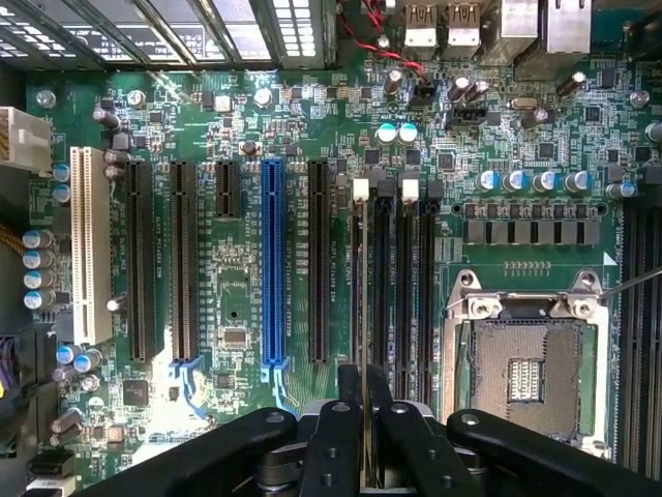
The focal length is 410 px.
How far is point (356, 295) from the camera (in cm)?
18.7
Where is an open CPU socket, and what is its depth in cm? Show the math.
Location: (524, 361)
Opposite edges: (445, 362), (607, 362)
Span in pixels = 607 - 445 = 162 px
Actual span ≈ 7.6 cm
Depth = focal length × actual span / span in pixels = 410 × 7.6 / 162 = 19.2 cm
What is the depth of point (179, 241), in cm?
18.2
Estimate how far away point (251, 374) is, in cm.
19.0
